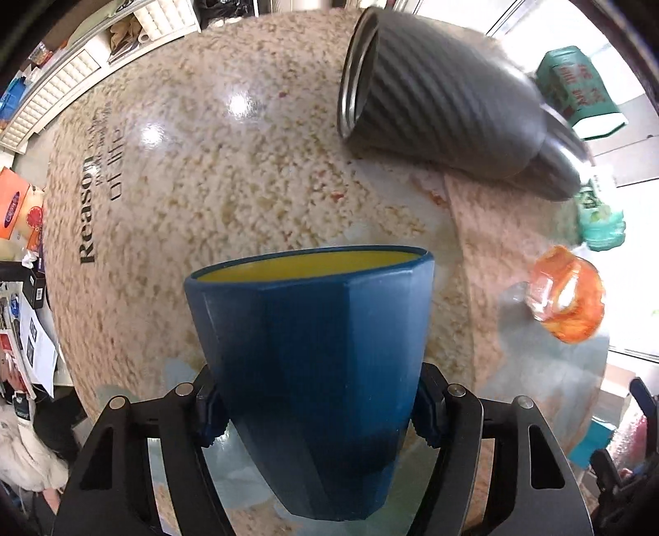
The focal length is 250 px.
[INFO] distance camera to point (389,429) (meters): 0.07
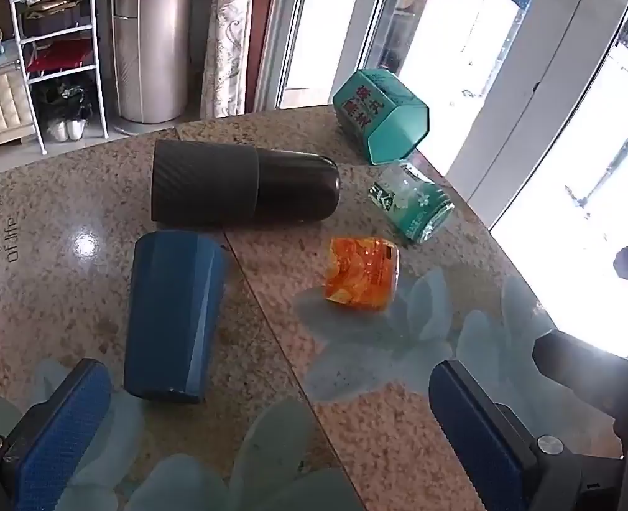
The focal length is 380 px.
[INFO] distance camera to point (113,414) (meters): 0.24
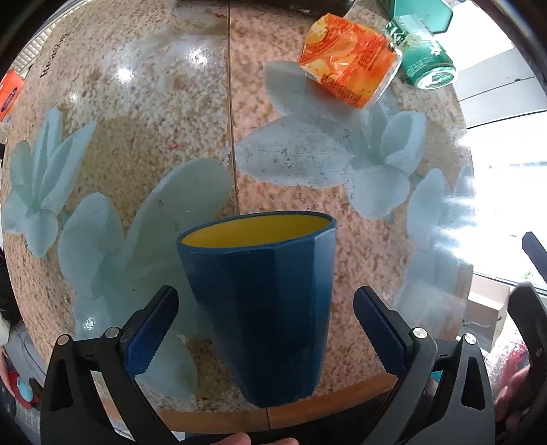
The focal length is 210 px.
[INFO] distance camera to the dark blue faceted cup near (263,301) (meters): 0.07
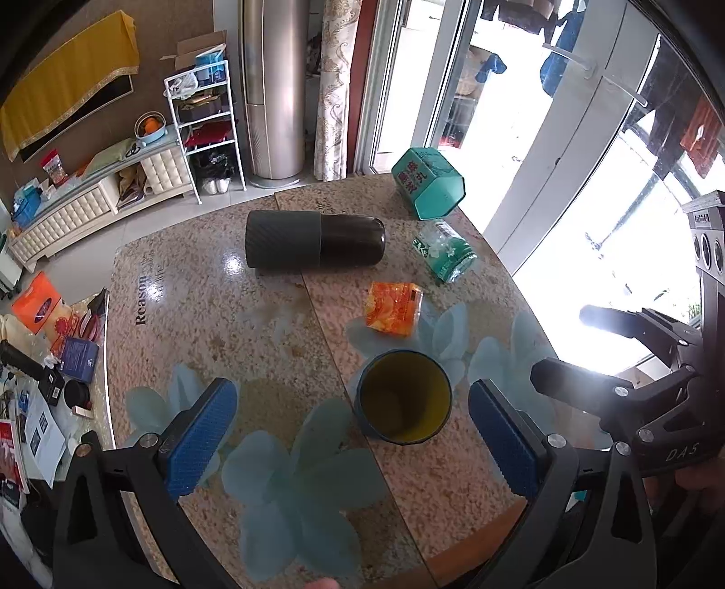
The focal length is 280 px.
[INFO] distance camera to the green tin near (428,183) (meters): 0.38
